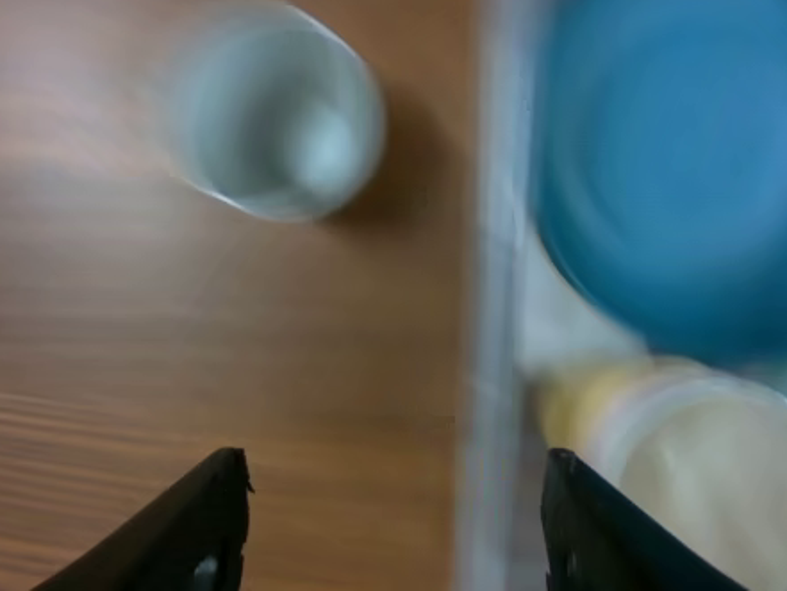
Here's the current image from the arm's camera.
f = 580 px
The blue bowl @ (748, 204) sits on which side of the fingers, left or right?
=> right
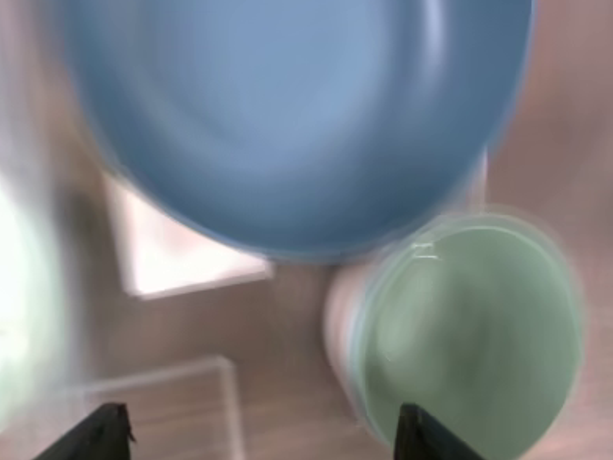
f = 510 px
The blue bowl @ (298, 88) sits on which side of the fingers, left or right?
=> right
